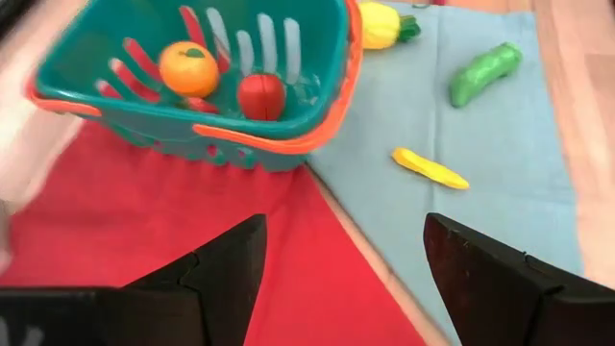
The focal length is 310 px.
> If the robot was trying to centre the orange seen at 188,66, did its aim overshoot to the right?
Yes
> If I nudge the red toy tomato seen at 261,95 horizontally to decrease its separation from the gripper, does it move right or left?
Right
> Would turning the camera left reduce the error in centring the orange seen at 188,66?
Yes
